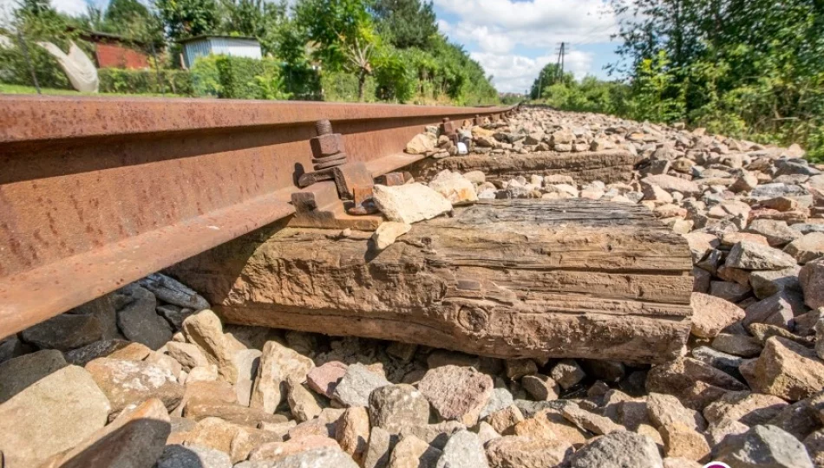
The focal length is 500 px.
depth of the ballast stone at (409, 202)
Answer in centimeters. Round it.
Roughly 59 cm from the viewpoint.
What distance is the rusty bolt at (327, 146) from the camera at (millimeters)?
Around 630 mm.
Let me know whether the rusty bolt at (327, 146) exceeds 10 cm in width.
Nope.
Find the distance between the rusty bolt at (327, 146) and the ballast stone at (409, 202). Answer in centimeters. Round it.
roughly 13 cm
